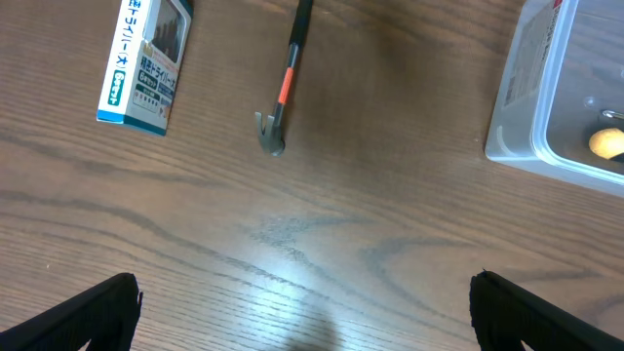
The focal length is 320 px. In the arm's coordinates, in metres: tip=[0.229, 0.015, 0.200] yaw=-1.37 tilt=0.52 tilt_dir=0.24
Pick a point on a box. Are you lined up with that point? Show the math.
Box: at (137, 96)
Where the gripper would land: (317, 224)
Error right in the picture ≈ -0.145 m
Error up in the picture ≈ 0.107 m
Picture right, in the arm's axes = (cos(yaw), sin(yaw)) = (cos(-1.37), sin(-1.37)) = (0.199, -0.980)
Picture up, in the arm's axes = (-sin(yaw), cos(yaw)) = (0.980, 0.199)
Move = error right × picture right + error up × picture up = -0.145 × (0.199, -0.980) + 0.107 × (0.980, 0.199) = (0.076, 0.163) m
New position = tip + move = (0.229, 0.015) + (0.076, 0.163) = (0.305, 0.178) m
Distance to move = √(0.076² + 0.163²) = 0.180 m
Lined up (within 0.02 m)? 0.180 ≥ 0.02, so no
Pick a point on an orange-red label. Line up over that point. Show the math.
Orange-red label: at (283, 100)
Where the gripper would land: (317, 224)
Error right in the picture ≈ -0.031 m
Error up in the picture ≈ 0.110 m
Picture right, in the arm's axes = (cos(yaw), sin(yaw)) = (cos(-1.37), sin(-1.37)) = (0.199, -0.980)
Picture up, in the arm's axes = (-sin(yaw), cos(yaw)) = (0.980, 0.199)
Move = error right × picture right + error up × picture up = -0.031 × (0.199, -0.980) + 0.110 × (0.980, 0.199) = (0.102, 0.052) m
New position = tip + move = (0.229, 0.015) + (0.102, 0.052) = (0.331, 0.067) m
Distance to move = √(0.102² + 0.052²) = 0.114 m
Lined up before moving (within 0.02 m)? 0.114 ≥ 0.02, so no
